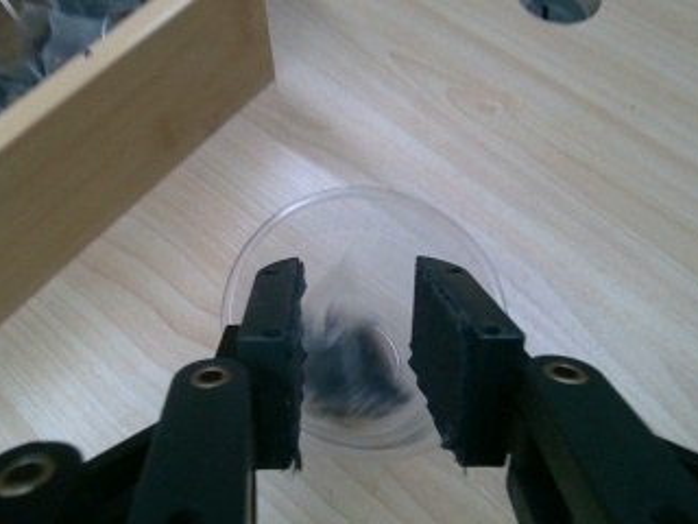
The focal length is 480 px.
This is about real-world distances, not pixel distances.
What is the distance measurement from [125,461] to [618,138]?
27.1 cm

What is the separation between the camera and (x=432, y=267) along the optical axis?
3.95 inches

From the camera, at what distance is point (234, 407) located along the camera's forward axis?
61mm

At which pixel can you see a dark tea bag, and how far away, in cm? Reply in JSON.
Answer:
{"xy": [352, 370], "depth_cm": 20.2}

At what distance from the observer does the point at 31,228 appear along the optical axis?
0.184 meters

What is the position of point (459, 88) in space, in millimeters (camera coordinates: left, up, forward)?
(-59, 94, 261)

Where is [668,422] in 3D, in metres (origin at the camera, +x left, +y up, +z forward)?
(-0.132, -0.066, 0.204)

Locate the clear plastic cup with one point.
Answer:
[363, 317]

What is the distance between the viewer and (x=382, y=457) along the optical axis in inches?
7.60

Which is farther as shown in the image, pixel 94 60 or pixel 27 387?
pixel 27 387

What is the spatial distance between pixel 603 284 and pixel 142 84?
21.8cm

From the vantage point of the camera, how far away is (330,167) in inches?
9.44

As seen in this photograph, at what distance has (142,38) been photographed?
17.2 cm

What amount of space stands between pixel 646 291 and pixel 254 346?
0.213m

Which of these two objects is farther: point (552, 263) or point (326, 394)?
point (552, 263)

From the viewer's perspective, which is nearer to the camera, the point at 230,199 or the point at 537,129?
the point at 230,199

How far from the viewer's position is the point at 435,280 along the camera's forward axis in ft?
0.308

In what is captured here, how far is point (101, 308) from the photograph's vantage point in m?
0.208

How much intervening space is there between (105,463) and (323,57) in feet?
0.818
